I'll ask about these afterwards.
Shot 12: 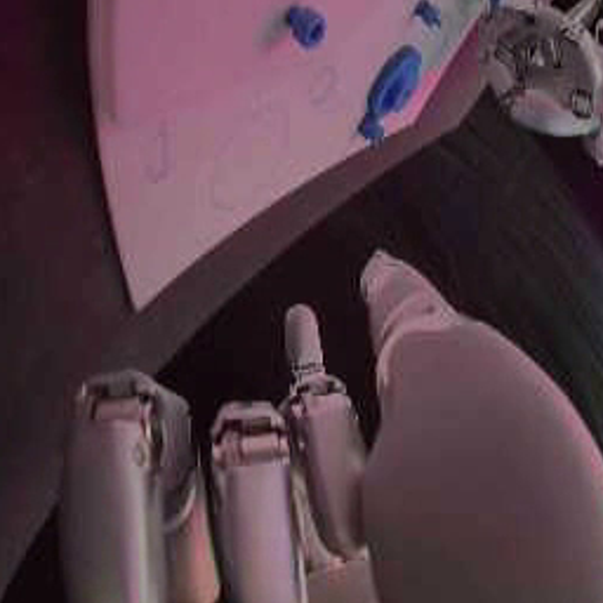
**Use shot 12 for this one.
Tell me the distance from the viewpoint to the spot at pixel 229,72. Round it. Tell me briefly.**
Approximately 14 cm.

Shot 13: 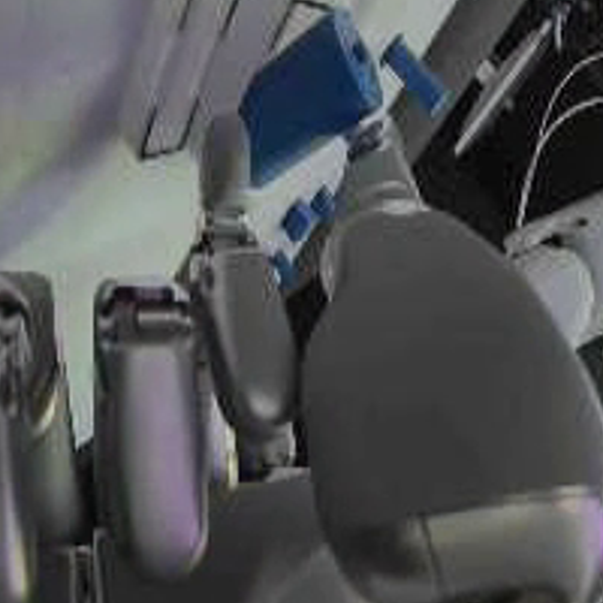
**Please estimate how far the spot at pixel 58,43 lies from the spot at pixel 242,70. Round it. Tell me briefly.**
My estimate is 6 cm.

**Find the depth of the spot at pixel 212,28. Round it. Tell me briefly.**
10 cm or so.

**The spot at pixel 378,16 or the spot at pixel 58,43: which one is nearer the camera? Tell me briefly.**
Pretty sure it's the spot at pixel 58,43.

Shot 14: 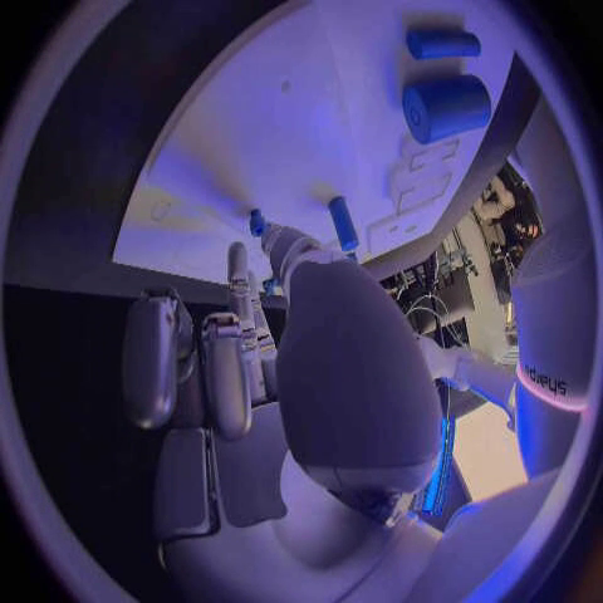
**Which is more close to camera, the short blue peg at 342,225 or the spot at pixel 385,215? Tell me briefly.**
Closer: the short blue peg at 342,225

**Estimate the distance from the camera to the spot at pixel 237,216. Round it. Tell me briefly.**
I'd say 14 cm.

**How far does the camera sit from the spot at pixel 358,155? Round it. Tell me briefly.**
Depth: 11 cm.

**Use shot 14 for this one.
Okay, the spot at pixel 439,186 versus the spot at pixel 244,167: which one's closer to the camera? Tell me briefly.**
The spot at pixel 244,167, by the look of it.

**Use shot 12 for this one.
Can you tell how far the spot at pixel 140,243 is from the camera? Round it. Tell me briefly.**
That's 16 cm.

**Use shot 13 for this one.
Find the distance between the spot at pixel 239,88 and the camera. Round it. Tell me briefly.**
Somewhere near 13 cm.

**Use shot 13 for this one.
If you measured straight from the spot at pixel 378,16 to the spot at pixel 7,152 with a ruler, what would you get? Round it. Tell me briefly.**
About 19 cm apart.

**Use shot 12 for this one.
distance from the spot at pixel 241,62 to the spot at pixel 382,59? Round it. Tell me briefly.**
About 14 cm.

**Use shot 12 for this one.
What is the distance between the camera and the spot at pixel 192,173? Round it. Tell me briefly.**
16 cm, roughly.

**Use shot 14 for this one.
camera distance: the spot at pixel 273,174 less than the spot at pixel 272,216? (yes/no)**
yes

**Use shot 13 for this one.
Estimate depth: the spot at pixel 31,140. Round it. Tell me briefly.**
It's roughly 9 cm from the lens.

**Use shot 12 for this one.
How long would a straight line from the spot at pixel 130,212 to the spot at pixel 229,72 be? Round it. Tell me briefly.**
It's about 7 cm.

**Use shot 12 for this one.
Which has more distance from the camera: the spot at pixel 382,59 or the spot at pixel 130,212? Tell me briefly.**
The spot at pixel 382,59 is further.

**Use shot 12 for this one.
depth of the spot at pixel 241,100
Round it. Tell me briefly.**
That's 16 cm.

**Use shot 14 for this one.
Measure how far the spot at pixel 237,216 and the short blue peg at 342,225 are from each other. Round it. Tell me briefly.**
I get 9 cm.

